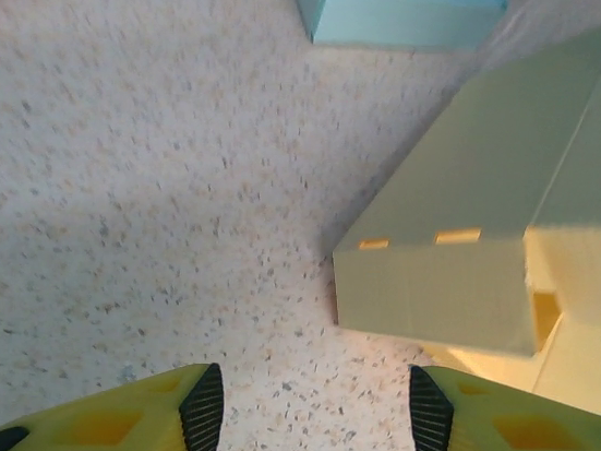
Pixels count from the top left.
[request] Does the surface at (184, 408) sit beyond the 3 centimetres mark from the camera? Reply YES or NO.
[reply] YES
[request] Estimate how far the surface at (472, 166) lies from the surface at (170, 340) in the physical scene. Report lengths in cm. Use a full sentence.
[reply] The straight-line distance between the surface at (170, 340) and the surface at (472, 166) is 16.4 centimetres.
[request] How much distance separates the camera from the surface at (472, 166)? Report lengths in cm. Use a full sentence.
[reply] Measured from the camera, the surface at (472, 166) is 19.8 centimetres away.
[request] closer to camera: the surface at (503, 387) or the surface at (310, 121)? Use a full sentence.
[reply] When the surface at (503, 387) and the surface at (310, 121) are compared by distance to the camera, the closer is the surface at (503, 387).
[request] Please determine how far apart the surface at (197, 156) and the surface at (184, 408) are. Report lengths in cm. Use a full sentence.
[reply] The direct distance between the surface at (197, 156) and the surface at (184, 408) works out to 19.1 centimetres.
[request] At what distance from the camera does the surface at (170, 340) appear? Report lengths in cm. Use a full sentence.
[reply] The distance from the camera to the surface at (170, 340) comes out to 20.0 centimetres.
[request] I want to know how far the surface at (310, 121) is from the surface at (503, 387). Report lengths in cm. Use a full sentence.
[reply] Between the surface at (310, 121) and the surface at (503, 387), the distance is 22.4 centimetres.
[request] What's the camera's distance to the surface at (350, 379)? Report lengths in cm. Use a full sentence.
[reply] Along the camera's viewing axis, the surface at (350, 379) is 21.4 centimetres out.
